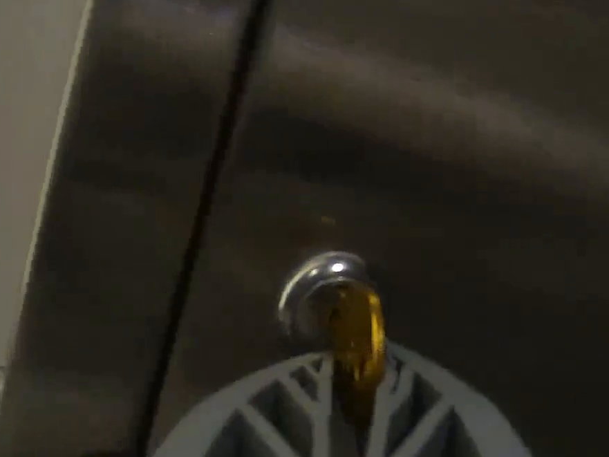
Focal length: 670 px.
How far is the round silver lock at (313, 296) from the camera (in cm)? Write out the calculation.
Real size ≈ 1.8 cm
Edge pixels: (283, 332), (352, 253)
Apparent size = √((352 - 283)² + (332 - 253)²) = 105 px
Depth = focal length · real size / apparent size = 670 · 1.8 / 105 = 11.5 cm
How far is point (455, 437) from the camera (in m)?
0.089
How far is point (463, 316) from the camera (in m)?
0.127
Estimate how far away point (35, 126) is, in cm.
9.2
